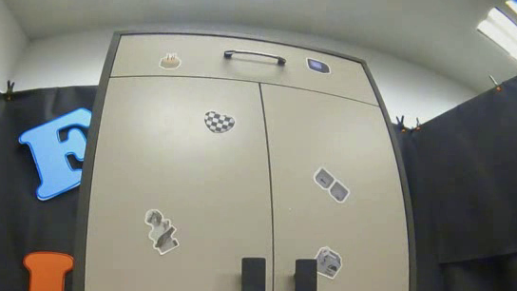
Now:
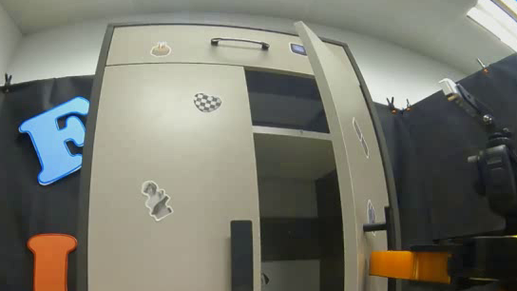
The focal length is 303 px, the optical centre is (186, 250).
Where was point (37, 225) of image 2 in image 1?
[34, 242]
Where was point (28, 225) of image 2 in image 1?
[25, 242]
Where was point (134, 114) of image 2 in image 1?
[139, 132]
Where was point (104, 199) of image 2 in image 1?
[104, 221]
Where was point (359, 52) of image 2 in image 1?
[375, 69]
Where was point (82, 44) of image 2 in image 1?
[88, 52]
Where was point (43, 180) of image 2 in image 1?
[41, 194]
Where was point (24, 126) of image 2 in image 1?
[24, 137]
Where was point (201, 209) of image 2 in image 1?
[209, 239]
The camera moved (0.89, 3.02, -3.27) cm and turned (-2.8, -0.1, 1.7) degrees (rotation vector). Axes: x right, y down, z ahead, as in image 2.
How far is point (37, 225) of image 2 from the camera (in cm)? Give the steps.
Same point in image 1: (34, 242)
Lens distortion: too large to triangulate
Estimated depth ≈ 80.4 cm
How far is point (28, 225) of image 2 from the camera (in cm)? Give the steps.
Same point in image 1: (25, 242)
Lens distortion: too large to triangulate
Estimated depth ≈ 80.0 cm
